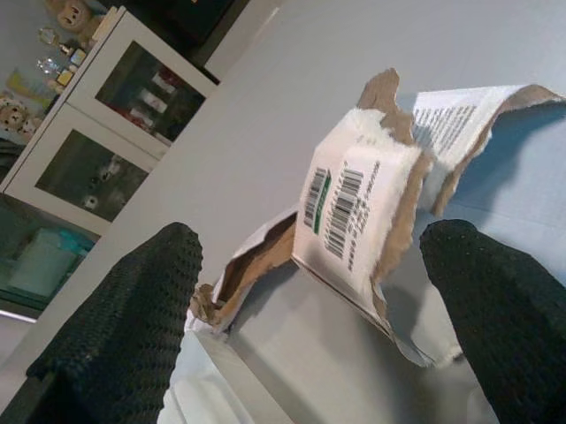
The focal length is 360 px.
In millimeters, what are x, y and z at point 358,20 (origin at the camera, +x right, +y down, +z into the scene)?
(63, -166, 308)

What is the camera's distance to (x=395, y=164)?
0.369 ft

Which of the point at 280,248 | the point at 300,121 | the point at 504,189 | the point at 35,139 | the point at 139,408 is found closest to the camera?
the point at 139,408

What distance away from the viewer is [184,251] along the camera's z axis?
0.093 metres

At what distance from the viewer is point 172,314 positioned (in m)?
0.082

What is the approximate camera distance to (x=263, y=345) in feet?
0.636

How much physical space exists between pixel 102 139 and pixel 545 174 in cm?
133.7

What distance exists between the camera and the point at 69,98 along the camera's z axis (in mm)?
1141

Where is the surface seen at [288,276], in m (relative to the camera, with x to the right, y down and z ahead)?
(0.001, 0.037, 0.206)

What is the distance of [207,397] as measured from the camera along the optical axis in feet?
0.566

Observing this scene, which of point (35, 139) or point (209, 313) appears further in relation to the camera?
point (35, 139)

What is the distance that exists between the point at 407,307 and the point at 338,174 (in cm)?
5.9

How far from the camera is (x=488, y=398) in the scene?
0.241 ft

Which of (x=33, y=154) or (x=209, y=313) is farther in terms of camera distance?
(x=33, y=154)

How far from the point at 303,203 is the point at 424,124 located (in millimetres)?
62

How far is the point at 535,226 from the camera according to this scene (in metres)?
0.130

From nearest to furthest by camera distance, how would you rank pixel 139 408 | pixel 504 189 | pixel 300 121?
pixel 139 408, pixel 504 189, pixel 300 121

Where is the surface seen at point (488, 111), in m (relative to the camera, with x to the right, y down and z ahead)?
(0.067, -0.033, 0.117)

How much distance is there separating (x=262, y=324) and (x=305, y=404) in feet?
0.183

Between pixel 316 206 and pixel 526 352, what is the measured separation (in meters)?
0.103

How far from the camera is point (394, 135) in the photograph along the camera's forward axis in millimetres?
123

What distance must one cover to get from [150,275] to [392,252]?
0.072 meters
